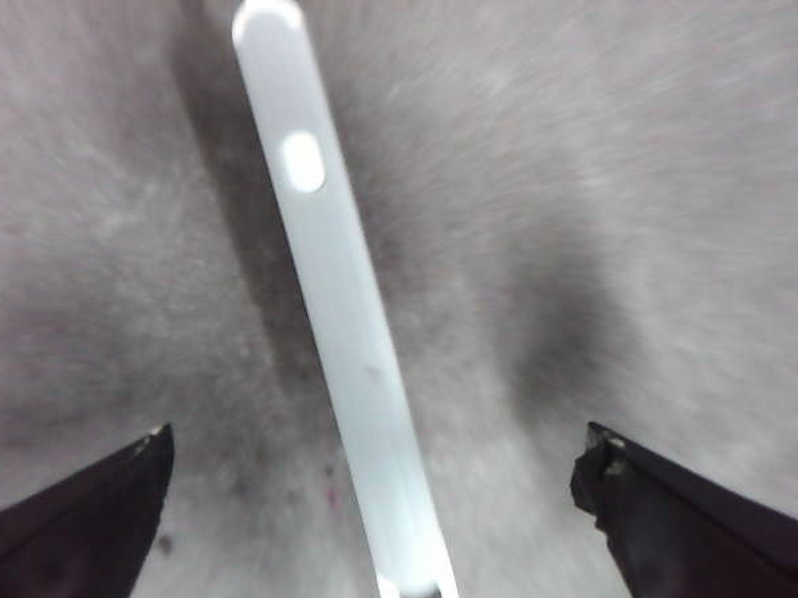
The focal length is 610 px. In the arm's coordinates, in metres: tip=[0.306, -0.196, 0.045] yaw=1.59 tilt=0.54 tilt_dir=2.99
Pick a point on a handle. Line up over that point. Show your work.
Handle: pixel (344, 323)
Where the gripper would land: (369, 443)
Error right in the picture ≈ -0.006 m
Error up in the picture ≈ 0.031 m
Picture right, in the arm's axes = (cos(yaw), sin(yaw)) = (cos(1.59), sin(1.59)) = (-0.019, 1.000)
Picture up, in the arm's axes = (-sin(yaw), cos(yaw)) = (-1.000, -0.019)
Move = error right × picture right + error up × picture up = -0.006 × (-0.019, 1.000) + 0.031 × (-1.000, -0.019) = (-0.031, -0.007) m
Target = tip + move = (0.306, -0.196) + (-0.031, -0.007) = (0.275, -0.203) m
Length of the move = √((-0.031)² + (-0.007)²) = 0.032 m
Lined up before the move (within 0.02 m)? 0.032 ≥ 0.02, so no
